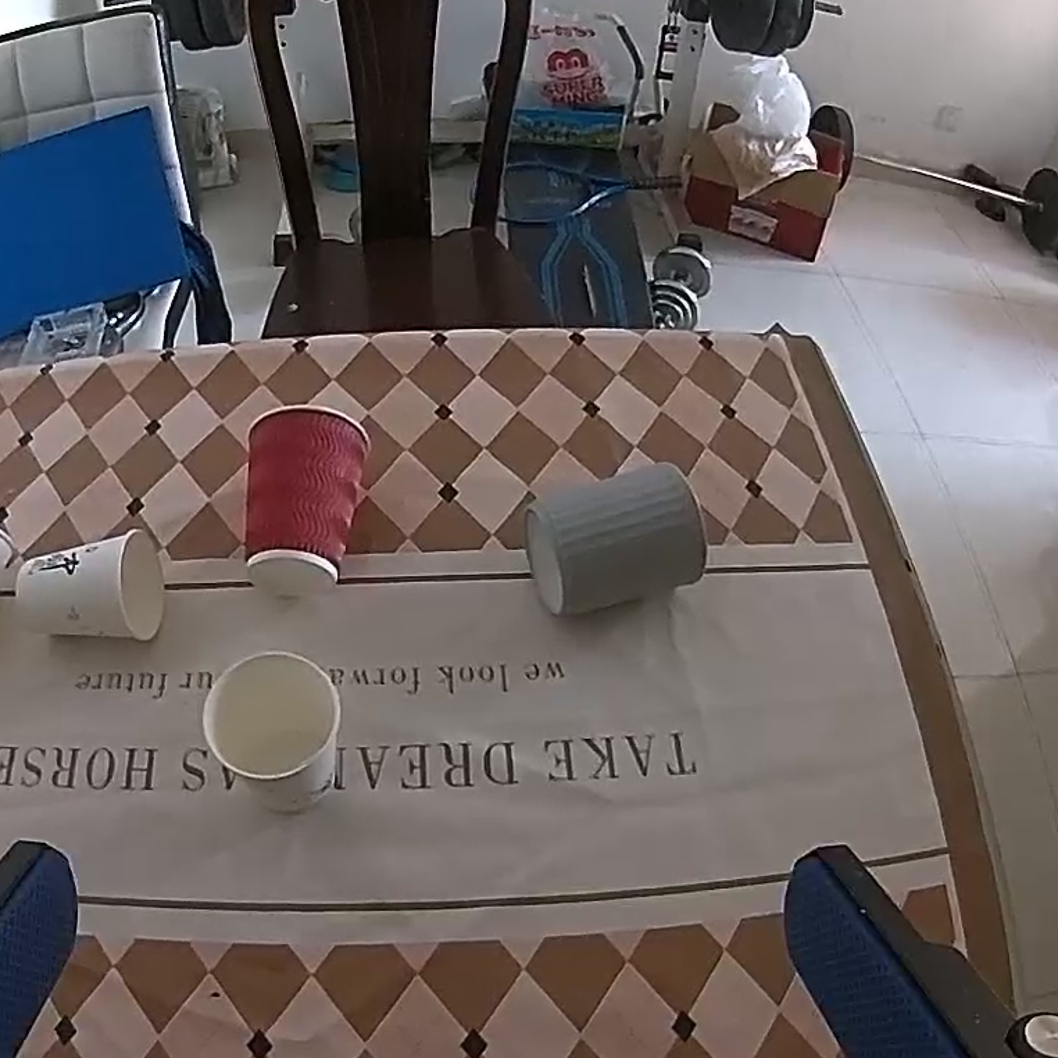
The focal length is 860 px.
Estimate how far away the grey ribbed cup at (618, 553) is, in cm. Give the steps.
True size ≈ 8.3 cm
Endpoints: (598, 480), (632, 603)
Size in the image = √((632 − 598)² + (603 − 480)²) = 128 px
Depth = focal length × true size ÷ size in the image = 860 × 8.3 ÷ 128 = 55.8 cm
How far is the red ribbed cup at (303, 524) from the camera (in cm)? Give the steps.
True size ≈ 13.3 cm
Endpoints: (300, 598), (310, 404)
Size in the image = √((310 − 300)² + (598 − 404)²) = 194 px
Depth = focal length × true size ÷ size in the image = 860 × 13.3 ÷ 194 = 59.0 cm
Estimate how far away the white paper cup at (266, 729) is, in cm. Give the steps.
True size ≈ 7.9 cm
Endpoints: (202, 722), (337, 738)
Size in the image = √((337 − 202)² + (738 − 722)²) = 136 px
Depth = focal length × true size ÷ size in the image = 860 × 7.9 ÷ 136 = 50.0 cm
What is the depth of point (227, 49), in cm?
197.4
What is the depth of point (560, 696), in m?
0.556
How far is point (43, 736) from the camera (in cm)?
54.3
